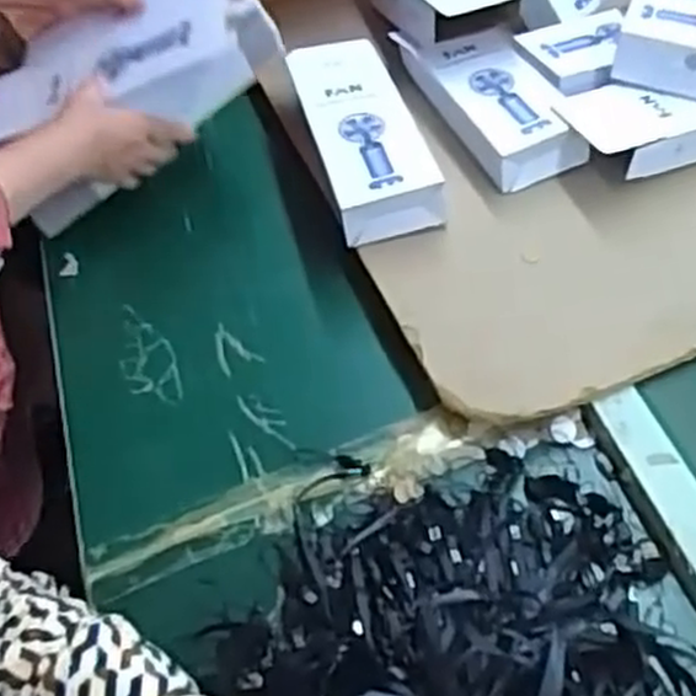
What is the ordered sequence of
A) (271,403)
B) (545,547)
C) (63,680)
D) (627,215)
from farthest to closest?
(627,215) → (271,403) → (545,547) → (63,680)

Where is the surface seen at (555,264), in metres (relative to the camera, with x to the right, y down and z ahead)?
(0.199, -0.082, 0.866)

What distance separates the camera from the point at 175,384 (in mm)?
804

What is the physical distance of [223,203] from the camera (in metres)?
0.88

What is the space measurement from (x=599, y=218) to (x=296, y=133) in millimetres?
305

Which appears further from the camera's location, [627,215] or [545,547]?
[627,215]

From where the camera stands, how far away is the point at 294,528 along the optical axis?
70.7cm

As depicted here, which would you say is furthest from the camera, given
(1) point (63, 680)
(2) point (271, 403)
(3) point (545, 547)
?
(2) point (271, 403)

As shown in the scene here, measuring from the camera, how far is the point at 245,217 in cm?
88.0

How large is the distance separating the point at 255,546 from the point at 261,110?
41.6 cm

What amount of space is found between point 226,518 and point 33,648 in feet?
1.04

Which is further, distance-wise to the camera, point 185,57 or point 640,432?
point 185,57

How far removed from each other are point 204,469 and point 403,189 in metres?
0.29

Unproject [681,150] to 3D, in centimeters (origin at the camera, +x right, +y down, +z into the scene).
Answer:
(31.8, -18.9, 83.7)

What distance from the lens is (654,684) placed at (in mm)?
613

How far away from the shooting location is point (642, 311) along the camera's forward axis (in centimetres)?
83.2

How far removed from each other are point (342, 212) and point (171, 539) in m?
0.30

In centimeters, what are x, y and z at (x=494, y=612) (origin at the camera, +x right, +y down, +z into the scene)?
(9.4, 16.3, 60.2)

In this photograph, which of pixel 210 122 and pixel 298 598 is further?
pixel 210 122

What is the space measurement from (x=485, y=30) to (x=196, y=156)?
0.34 m

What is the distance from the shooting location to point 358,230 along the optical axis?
0.82 meters

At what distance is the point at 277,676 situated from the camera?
2.079ft

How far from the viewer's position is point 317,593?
26.42 inches
